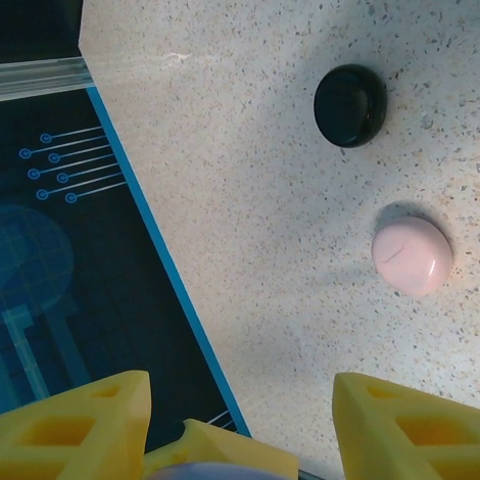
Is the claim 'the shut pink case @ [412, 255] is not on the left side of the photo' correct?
yes
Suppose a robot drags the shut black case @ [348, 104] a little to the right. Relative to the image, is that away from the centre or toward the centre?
away from the centre
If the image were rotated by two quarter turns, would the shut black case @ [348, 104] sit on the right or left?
left
